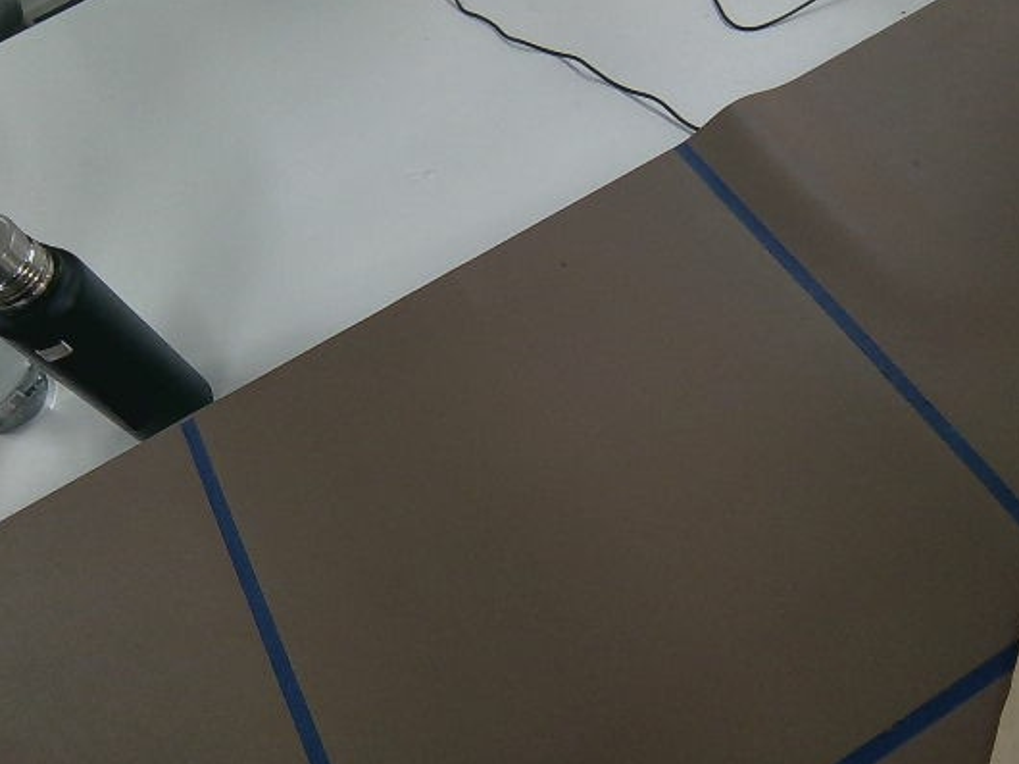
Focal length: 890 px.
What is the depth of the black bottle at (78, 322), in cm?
57.6
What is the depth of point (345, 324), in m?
0.754
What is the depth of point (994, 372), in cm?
53.8
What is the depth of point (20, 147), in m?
0.918
